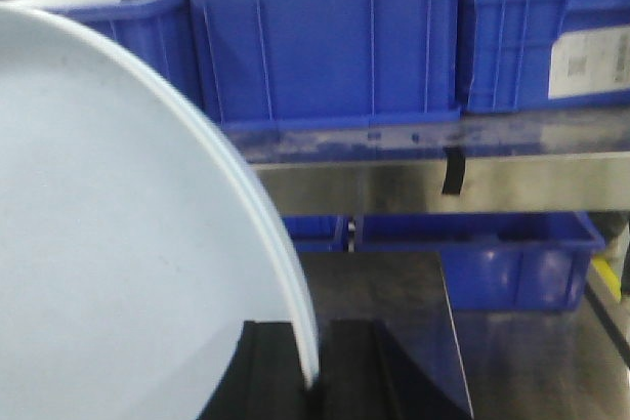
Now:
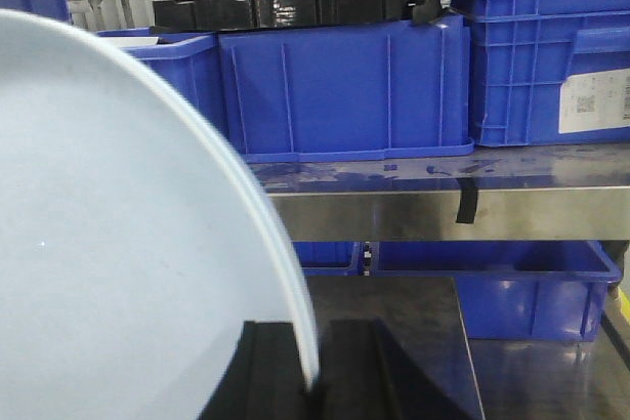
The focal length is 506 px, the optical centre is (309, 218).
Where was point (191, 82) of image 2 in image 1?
[159, 45]
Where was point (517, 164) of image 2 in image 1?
[505, 131]
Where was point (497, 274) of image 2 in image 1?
[482, 245]
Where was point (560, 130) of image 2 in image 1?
[550, 94]
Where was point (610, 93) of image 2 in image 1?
[602, 54]
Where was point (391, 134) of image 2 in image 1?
[375, 100]
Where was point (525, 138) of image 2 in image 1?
[513, 103]
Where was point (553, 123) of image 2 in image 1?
[543, 87]
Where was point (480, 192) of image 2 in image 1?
[468, 161]
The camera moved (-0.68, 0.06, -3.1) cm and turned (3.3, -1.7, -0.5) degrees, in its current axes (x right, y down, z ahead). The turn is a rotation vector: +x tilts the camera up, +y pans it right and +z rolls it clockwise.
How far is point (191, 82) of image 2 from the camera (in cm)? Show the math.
Same point in image 1: (159, 45)
Lens distortion: small
Without the rotation = (159, 45) rotated by (-3.3, 1.7, 0.5) degrees = (179, 77)
Disparity in x = 179 - 191 = -12 px
Pixels from centre = 179 - 309 = -130 px
Depth = (focal length * move right - pixels from centre * move ahead) / disparity = (506 * (-0.68) - (-130) * (-3.1)) / (-12) = (-344.08 - 403) / (-12) = -747.08 / (-12) = 62.3 cm
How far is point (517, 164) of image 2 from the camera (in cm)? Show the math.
Same point in image 1: (505, 131)
Lens distortion: small
Without the rotation = (505, 131) rotated by (-3.3, 1.7, 0.5) degrees = (521, 162)
Disparity in x = 521 - 517 = 4 px, too small to triangulate
Depth: about 61.0 cm
